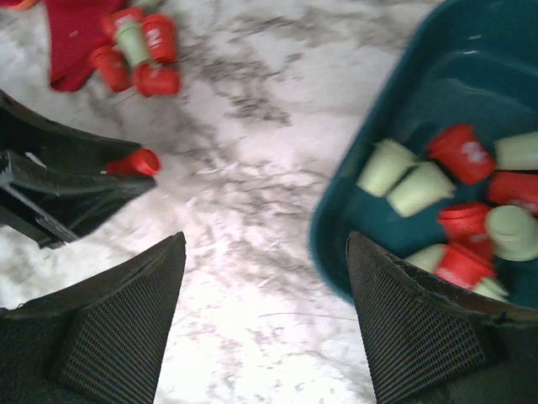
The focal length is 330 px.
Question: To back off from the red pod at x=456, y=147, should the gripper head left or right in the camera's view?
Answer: left

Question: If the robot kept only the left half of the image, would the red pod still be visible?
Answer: no

